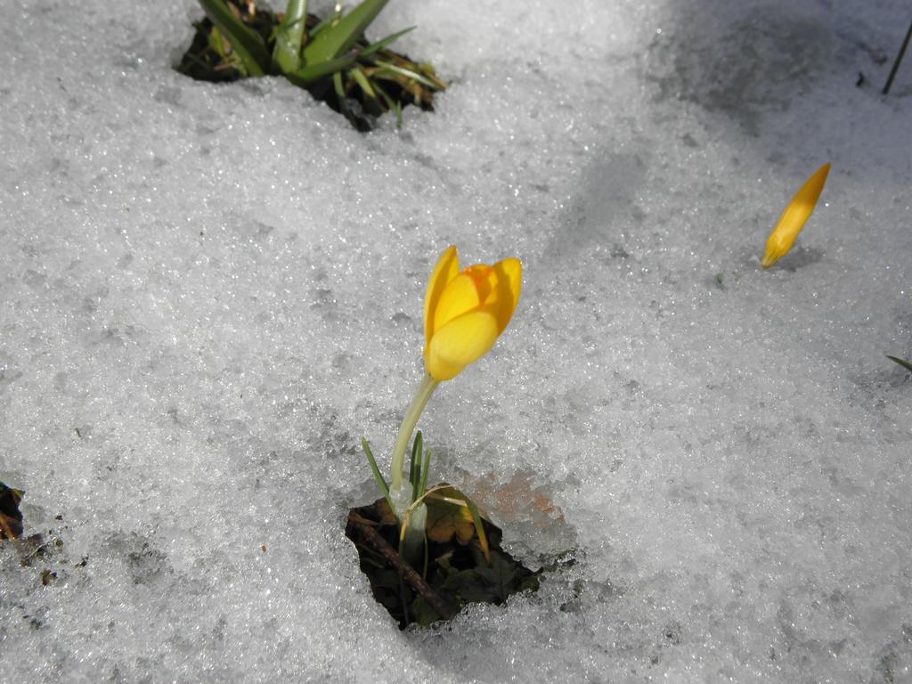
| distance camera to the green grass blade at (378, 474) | 34 cm |
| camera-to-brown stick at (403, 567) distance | 35 cm |
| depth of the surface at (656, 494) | 36 cm |
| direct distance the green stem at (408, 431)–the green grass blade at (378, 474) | 2 cm |
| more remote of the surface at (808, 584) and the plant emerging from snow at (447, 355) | the surface at (808, 584) |
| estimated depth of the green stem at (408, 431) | 33 cm |
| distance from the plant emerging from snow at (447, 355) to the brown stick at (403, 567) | 8 cm |
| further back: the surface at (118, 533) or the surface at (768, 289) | the surface at (768, 289) |
